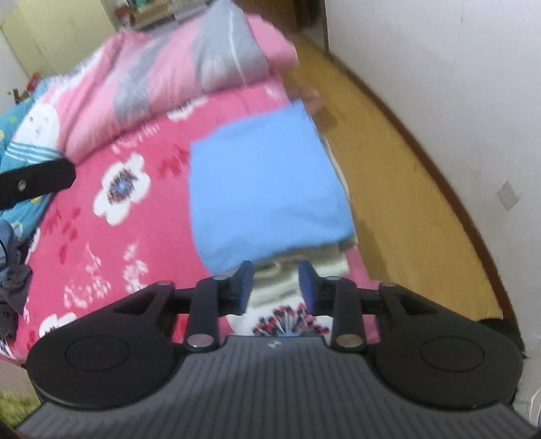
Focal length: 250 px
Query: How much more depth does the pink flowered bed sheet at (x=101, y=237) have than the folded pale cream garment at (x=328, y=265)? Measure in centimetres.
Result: 16.6 centimeters.
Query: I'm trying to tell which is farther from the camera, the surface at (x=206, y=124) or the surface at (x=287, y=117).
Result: The surface at (x=206, y=124).
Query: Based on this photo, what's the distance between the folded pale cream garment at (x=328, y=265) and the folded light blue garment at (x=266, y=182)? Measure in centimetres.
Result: 16.5 centimeters.
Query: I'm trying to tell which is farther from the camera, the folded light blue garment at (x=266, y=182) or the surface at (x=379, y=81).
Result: The surface at (x=379, y=81).
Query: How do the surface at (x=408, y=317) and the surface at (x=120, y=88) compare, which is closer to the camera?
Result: The surface at (x=408, y=317).
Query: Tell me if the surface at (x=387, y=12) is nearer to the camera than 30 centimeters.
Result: No.
